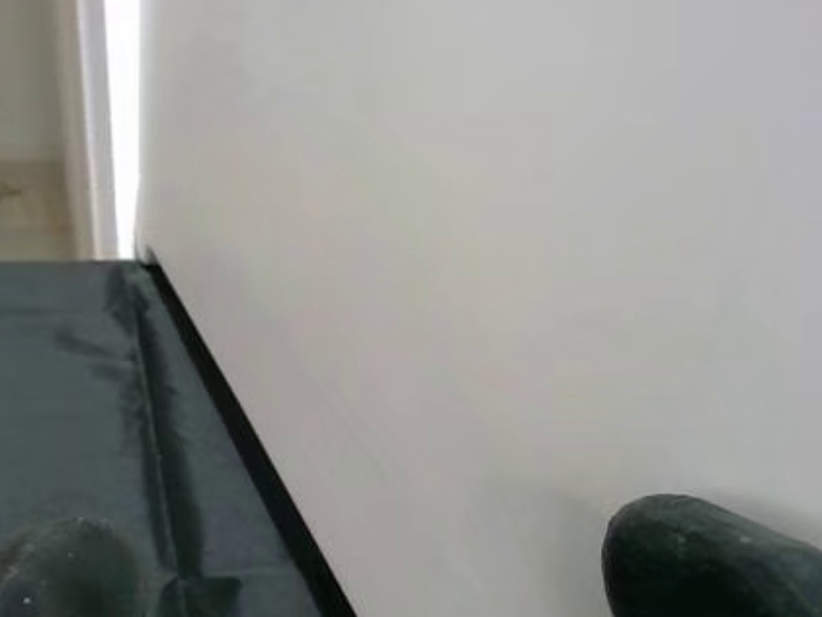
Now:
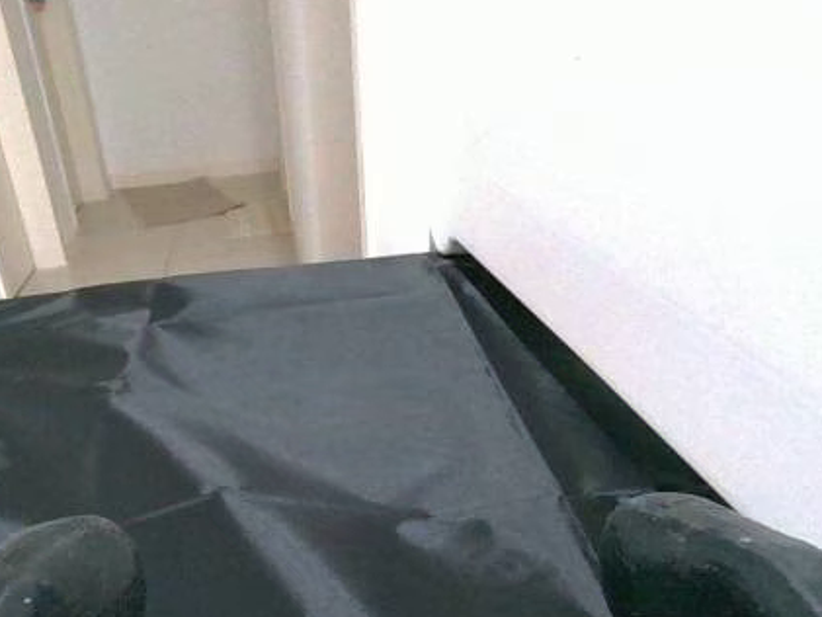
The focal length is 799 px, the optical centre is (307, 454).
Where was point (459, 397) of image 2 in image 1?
[92, 443]
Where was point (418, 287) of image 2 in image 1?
[97, 302]
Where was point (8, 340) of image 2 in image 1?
out of view
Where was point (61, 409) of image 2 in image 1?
out of view
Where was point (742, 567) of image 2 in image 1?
on the gripper
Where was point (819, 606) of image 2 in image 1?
on the gripper
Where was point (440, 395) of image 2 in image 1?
[69, 439]
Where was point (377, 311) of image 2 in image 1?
[38, 327]
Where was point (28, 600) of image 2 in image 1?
on the gripper
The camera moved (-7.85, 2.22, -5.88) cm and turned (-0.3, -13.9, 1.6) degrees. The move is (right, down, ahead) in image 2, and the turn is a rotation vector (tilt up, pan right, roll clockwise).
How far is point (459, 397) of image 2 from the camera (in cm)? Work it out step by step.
Match in image 1: (92, 443)
Lens distortion: small
Without the rotation = (92, 443) rotated by (0.3, 13.9, -1.6) degrees = (291, 442)
Disparity in x = 291 - 459 = -168 px
Pixels from centre = 291 - 307 = -16 px
Depth = (focal length * move right - pixels from centre * move ahead) / disparity = (799 * (-7.85) - (-16) * (-5.88)) / (-168) = (-6272.15 - 94.08) / (-168) = -6366.23 / (-168) = 37.9 cm
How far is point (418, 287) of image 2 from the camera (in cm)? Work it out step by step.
Match in image 1: (97, 302)
Lens distortion: small
Without the rotation = (97, 302) rotated by (0.3, 13.9, -1.6) degrees = (291, 306)
Disparity in x = 291 - 418 = -127 px
Pixels from centre = 291 - 307 = -16 px
Depth = (focal length * move right - pixels from centre * move ahead) / disparity = (799 * (-7.85) - (-16) * (-5.88)) / (-127) = (-6272.15 - 94.08) / (-127) = -6366.23 / (-127) = 50.1 cm
